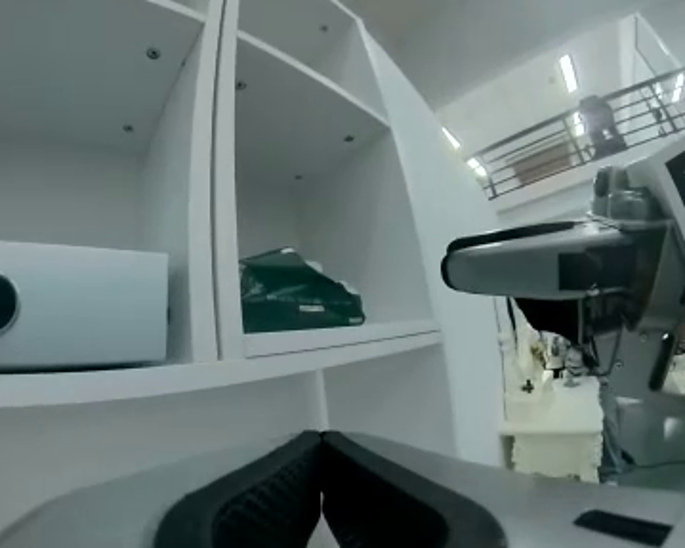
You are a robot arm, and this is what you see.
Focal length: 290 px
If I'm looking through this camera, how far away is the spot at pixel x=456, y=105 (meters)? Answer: about 4.069 meters
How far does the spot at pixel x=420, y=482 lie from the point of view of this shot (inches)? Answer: about 2.6 inches
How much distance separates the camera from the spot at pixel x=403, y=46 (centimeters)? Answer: about 378.8 centimeters
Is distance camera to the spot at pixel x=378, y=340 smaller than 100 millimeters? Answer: no
